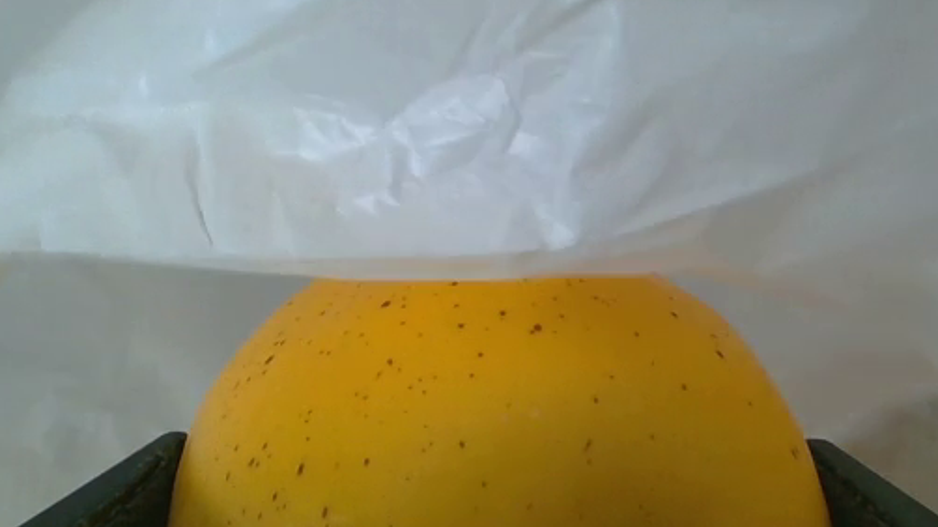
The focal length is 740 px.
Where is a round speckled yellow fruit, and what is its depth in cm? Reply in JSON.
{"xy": [533, 481], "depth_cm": 6.8}
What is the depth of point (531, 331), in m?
0.078
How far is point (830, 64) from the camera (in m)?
0.190
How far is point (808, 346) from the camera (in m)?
0.172
